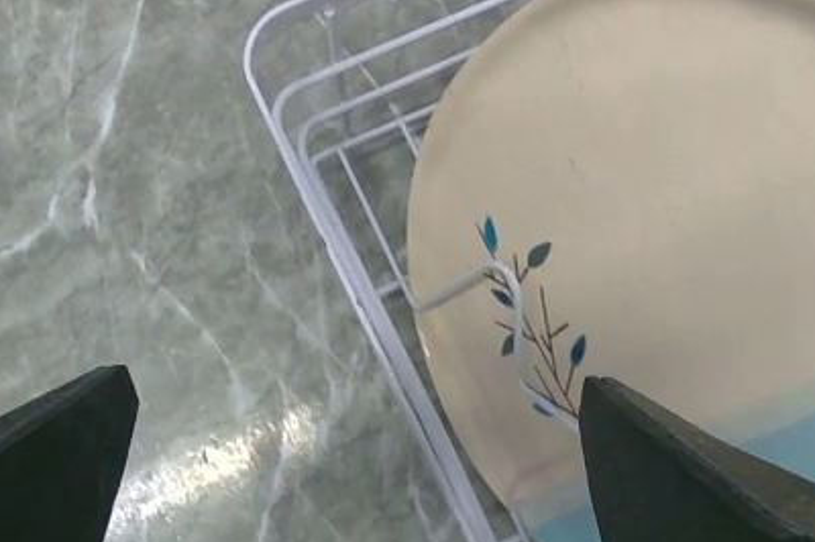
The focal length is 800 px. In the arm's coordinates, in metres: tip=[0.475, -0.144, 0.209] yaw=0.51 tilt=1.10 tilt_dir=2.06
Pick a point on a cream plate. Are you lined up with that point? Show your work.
Cream plate: at (758, 214)
Spot straight below the gripper: (353, 439)
Error right in the image ≈ 0.105 m
Error up in the image ≈ 0.052 m
Image right, in the arm's axes = (cos(yaw), sin(yaw)) = (cos(0.51), sin(0.51)) = (0.873, 0.488)
Image up, in the arm's axes = (-sin(yaw), cos(yaw)) = (-0.488, 0.873)
Move = error right × image right + error up × image up = 0.105 × (0.873, 0.488) + 0.052 × (-0.488, 0.873) = (0.066, 0.097) m
Target = tip + move = (0.475, -0.144) + (0.066, 0.097) = (0.541, -0.047) m
Distance to move = √(0.066² + 0.097²) = 0.117 m
Lined up (within 0.02 m)? 0.117 ≥ 0.02, so no
